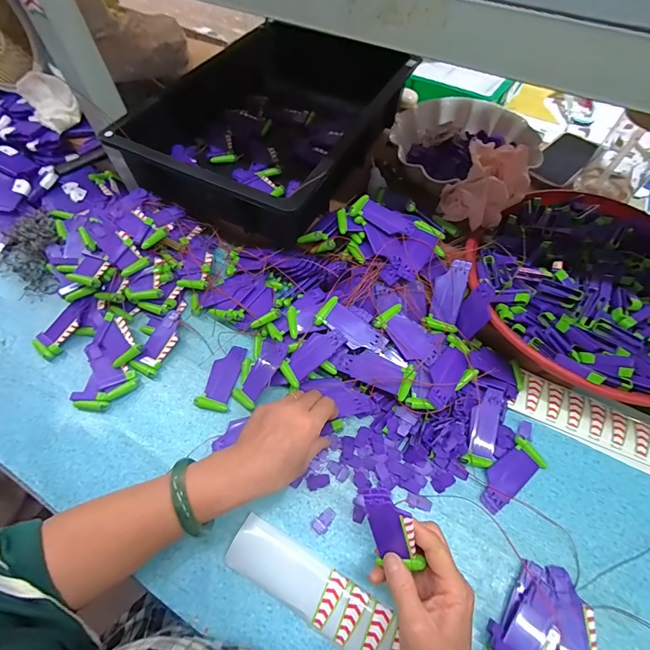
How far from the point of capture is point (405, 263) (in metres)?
0.433

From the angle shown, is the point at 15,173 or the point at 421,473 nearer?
the point at 421,473

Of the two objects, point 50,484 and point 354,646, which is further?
point 50,484

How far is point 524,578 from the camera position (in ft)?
1.136

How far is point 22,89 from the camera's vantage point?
62.4 centimetres

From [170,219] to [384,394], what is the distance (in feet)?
1.351

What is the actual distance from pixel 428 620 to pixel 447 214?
0.432m

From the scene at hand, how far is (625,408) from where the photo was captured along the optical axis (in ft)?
1.410

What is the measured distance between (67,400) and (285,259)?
1.099ft

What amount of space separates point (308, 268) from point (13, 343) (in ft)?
1.411

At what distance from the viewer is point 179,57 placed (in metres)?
0.599

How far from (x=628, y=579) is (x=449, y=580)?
21.9cm

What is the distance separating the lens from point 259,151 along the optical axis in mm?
580

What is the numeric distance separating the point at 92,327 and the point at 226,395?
21.6 cm

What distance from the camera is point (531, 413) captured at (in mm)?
426

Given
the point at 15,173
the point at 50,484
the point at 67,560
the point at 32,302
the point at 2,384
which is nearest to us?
the point at 67,560

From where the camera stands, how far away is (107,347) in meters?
0.466

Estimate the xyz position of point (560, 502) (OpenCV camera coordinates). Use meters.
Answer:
(0.261, 0.197, 0.386)

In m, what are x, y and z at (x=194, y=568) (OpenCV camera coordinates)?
(-0.134, 0.250, 0.359)

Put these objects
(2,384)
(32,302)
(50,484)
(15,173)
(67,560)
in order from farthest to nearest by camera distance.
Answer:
(15,173), (32,302), (2,384), (50,484), (67,560)

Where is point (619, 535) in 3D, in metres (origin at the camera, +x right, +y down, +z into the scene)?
(0.311, 0.223, 0.368)

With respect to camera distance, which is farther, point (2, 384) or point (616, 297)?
point (2, 384)

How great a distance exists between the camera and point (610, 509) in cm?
38.1
